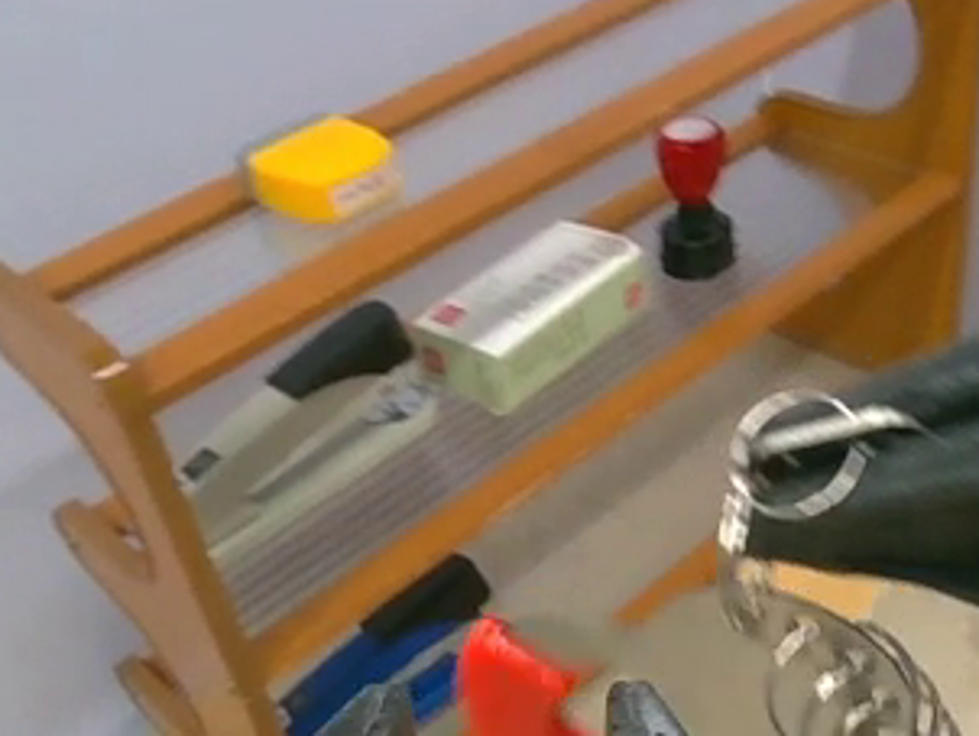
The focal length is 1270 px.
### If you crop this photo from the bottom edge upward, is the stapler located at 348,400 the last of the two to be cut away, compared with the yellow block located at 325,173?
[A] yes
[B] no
[B] no

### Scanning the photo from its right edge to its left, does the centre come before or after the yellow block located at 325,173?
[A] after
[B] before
[B] before

